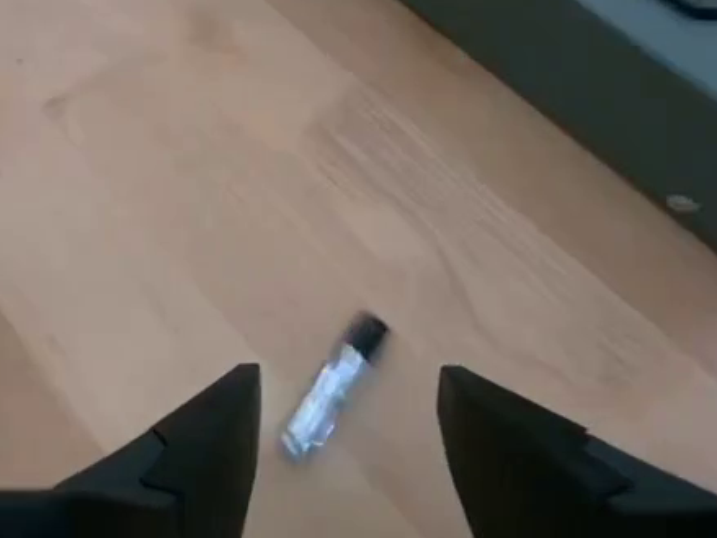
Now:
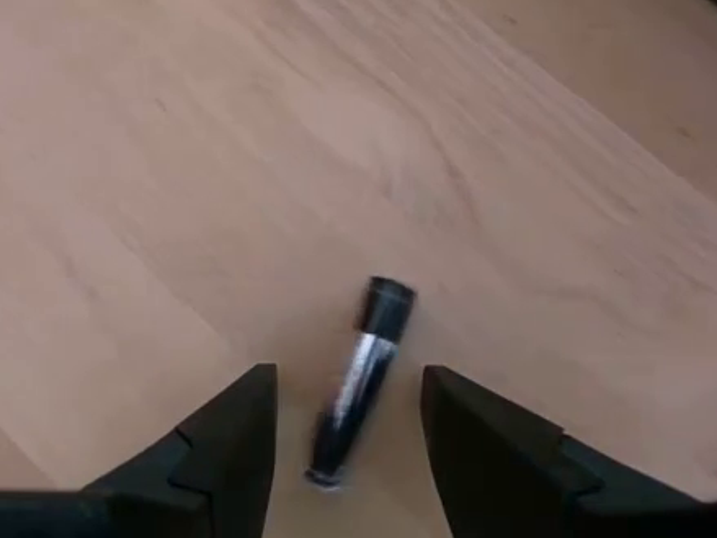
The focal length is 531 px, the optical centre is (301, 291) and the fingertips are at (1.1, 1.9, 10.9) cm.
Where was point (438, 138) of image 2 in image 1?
[442, 248]
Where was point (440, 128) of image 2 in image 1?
[444, 241]
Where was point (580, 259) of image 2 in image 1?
[541, 338]
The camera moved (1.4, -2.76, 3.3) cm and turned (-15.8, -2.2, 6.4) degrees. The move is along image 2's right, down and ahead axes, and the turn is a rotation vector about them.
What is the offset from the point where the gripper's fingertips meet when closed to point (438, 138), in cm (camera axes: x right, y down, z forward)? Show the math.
Match in image 1: (442, 248)
Lens distortion: small
With the camera's turn undone = (442, 248) rotated by (15.8, 2.2, -6.4) degrees = (460, 74)
Disparity in y = 74 - 138 = -64 px
Pixels from centre = 74 - 291 = -217 px
Depth = (focal length * move down - pixels from centre * move ahead) / disparity = (531 * (-2.76) - (-217) * 3.3) / (-64) = (-1465.56 - (-716.1)) / (-64) = -749.46 / (-64) = 11.7 cm
Right of the camera = (x - centre x) * depth / focal length = (438 - 301) * 11.7 / 531 = 3.0 cm
Down from the camera = (y - centre y) * depth / focal length = (138 - 291) * 11.7 / 531 = -3.4 cm
Offset = (right, down, depth) - fingertips = (3.0, -3.4, 11.7) - (1.1, 1.9, 10.9) = (1.9, -5.3, 0.8) cm
Is that point where the fingertips would close? no
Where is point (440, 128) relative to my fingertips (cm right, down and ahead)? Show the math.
Match in image 1: (444, 241)
Lens distortion: small
With the camera's turn undone = (444, 241) rotated by (15.8, 2.2, -6.4) degrees = (462, 65)
Disparity in y = 65 - 128 = -63 px
Pixels from centre = 65 - 291 = -226 px
Depth = (focal length * move down - pixels from centre * move ahead) / disparity = (531 * (-2.76) - (-226) * 3.3) / (-63) = (-1465.56 - (-745.8)) / (-63) = -719.76 / (-63) = 11.4 cm
Right of the camera = (x - centre x) * depth / focal length = (440 - 301) * 11.4 / 531 = 3.0 cm
Down from the camera = (y - centre y) * depth / focal length = (128 - 291) * 11.4 / 531 = -3.5 cm
Offset = (right, down, depth) - fingertips = (3.0, -3.5, 11.4) - (1.1, 1.9, 10.9) = (1.9, -5.4, 0.5) cm
Is that point where the fingertips would close? no
